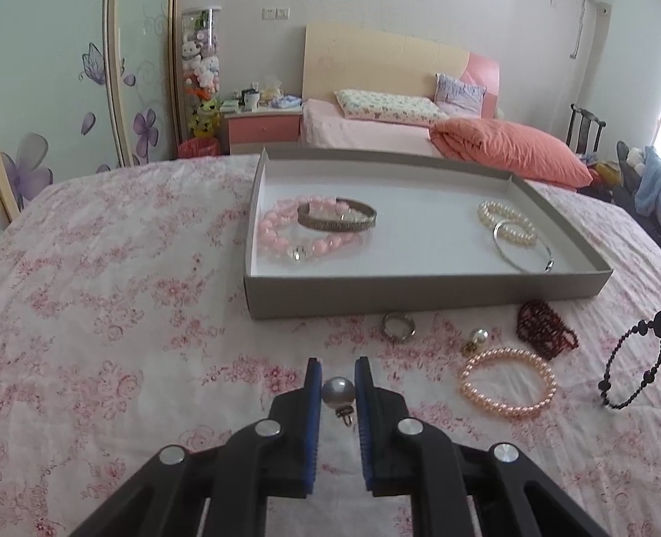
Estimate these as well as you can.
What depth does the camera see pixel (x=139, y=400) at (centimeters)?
13.6 centimeters.
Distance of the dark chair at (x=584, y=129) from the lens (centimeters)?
177.6 centimeters.
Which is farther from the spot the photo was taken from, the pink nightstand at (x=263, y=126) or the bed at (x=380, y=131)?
The pink nightstand.
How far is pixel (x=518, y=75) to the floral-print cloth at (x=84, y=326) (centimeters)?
297.0 centimeters.
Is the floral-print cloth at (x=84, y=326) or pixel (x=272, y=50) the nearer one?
The floral-print cloth at (x=84, y=326).
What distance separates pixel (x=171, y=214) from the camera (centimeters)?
27.1 centimeters.
